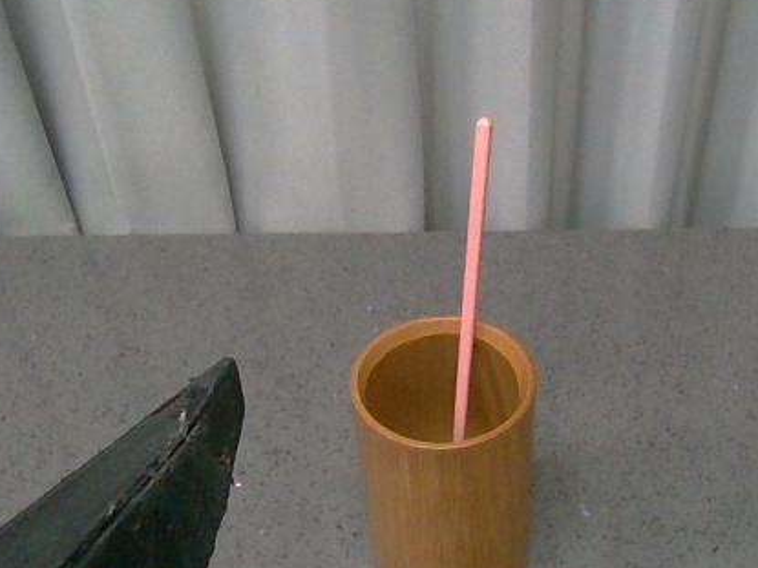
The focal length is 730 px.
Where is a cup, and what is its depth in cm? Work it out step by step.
Pixel: (450, 506)
Edge pixels: (364, 472), (530, 472)
Size in pixels = 530 - 364 = 166 px
True size ≈ 7.2 cm
Depth = focal length × true size / size in pixels = 730 × 7.2 / 166 = 31.7 cm
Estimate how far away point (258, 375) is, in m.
0.50
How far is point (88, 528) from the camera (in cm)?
6.8
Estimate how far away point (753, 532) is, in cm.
39.3
